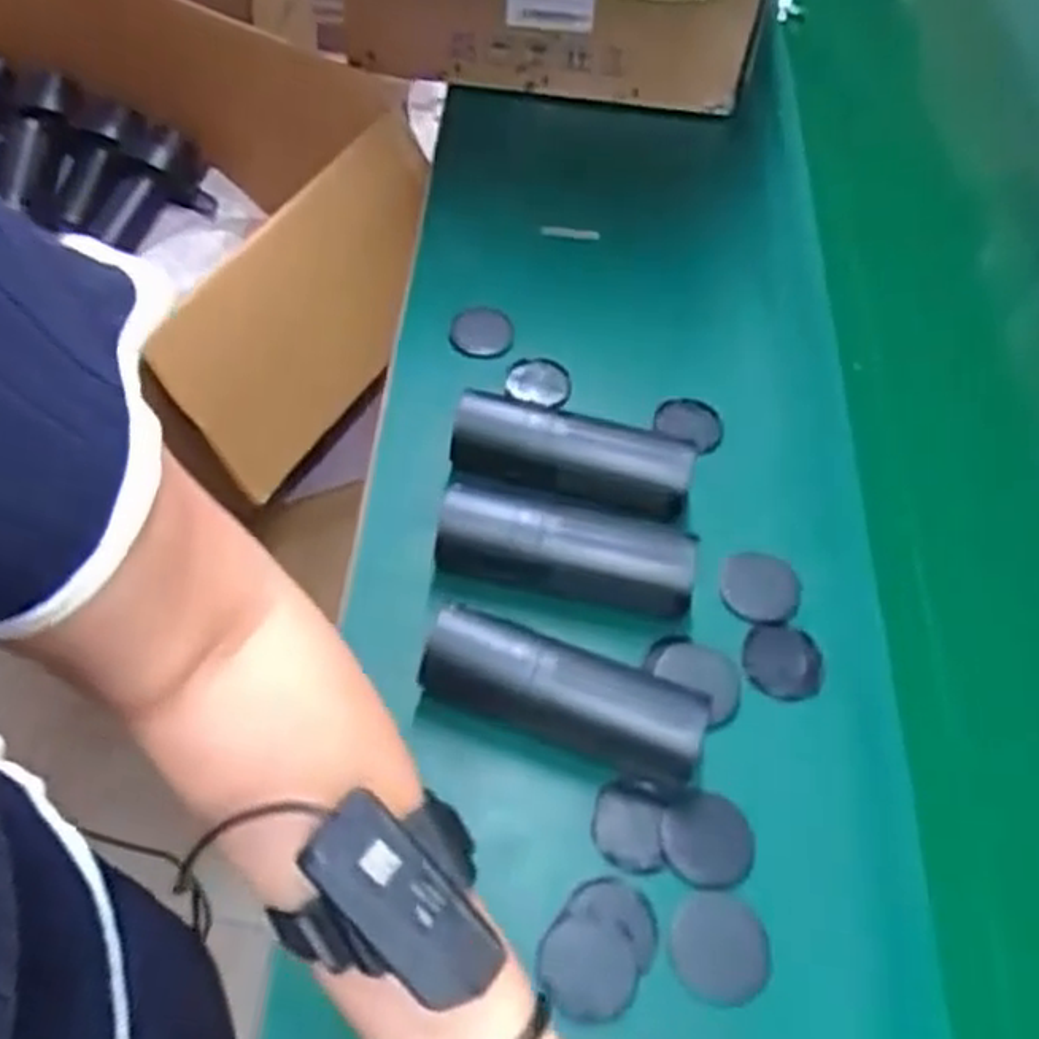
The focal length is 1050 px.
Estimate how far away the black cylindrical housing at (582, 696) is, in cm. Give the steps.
Edge pixels: (426, 639), (702, 752)
True span ≈ 17.4 cm
Span in the image = √((702 − 426)² + (752 − 639)²) = 298 px
Depth = focal length × true span ÷ span in the image = 1050 × 17.4 ÷ 298 = 61.3 cm
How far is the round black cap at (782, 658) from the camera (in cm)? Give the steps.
Edge pixels: (742, 662), (823, 662)
True span ≈ 5.0 cm
Span in the image = 823 − 742 = 81 px
Depth = focal length × true span ÷ span in the image = 1050 × 5.0 ÷ 81 = 64.8 cm
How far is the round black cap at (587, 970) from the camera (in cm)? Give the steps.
Edge pixels: (587, 918), (587, 1024)
True span ≈ 5.5 cm
Span in the image = 1024 − 918 = 106 px
Depth = focal length × true span ÷ span in the image = 1050 × 5.5 ÷ 106 = 54.5 cm
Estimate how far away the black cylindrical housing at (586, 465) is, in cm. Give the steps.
Edge pixels: (453, 429), (690, 484)
True span ≈ 16.9 cm
Span in the image = √((690 − 453)² + (484 − 429)²) = 243 px
Depth = focal length × true span ÷ span in the image = 1050 × 16.9 ÷ 243 = 73.0 cm
